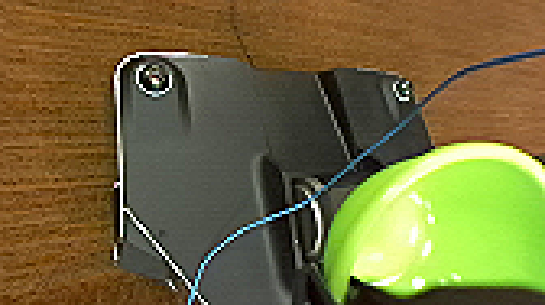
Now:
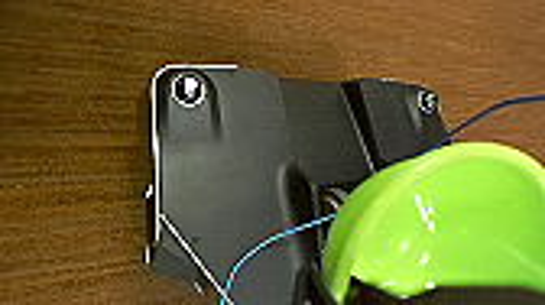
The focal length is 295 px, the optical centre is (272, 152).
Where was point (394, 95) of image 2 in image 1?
[370, 85]
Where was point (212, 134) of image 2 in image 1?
[181, 125]
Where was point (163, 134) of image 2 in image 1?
[128, 125]
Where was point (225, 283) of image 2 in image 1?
[195, 277]
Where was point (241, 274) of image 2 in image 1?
[212, 265]
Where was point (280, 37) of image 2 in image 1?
[256, 29]
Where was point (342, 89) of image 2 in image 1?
[318, 79]
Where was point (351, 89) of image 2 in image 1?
[328, 79]
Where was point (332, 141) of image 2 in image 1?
[308, 131]
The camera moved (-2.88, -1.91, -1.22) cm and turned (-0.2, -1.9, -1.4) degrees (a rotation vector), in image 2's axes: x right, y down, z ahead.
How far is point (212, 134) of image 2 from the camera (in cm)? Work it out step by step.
Match in image 1: (181, 125)
Lens distortion: small
Corrected for the turn = (181, 125) rotated by (0.2, 1.9, 1.4) degrees = (192, 122)
Shift in x = 192 - 212 = -20 px
Pixels from centre = 192 - 272 = -80 px
Depth = (focal length × move right - pixels from centre × move ahead) / shift = (295 × (-2.88) - (-80) × (-1.22)) / (-20) = (-849.6 - 97.6) / (-20) = -947.2 / (-20) = 47.4 cm
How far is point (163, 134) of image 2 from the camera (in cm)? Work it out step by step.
Match in image 1: (128, 125)
Lens distortion: small
Corrected for the turn = (128, 125) rotated by (0.2, 1.9, 1.4) degrees = (141, 121)
Shift in x = 141 - 163 = -22 px
Pixels from centre = 141 - 272 = -131 px
Depth = (focal length × move right - pixels from centre × move ahead) / shift = (295 × (-2.88) - (-131) × (-1.22)) / (-22) = (-849.6 - 159.82) / (-22) = -1009.42 / (-22) = 45.9 cm
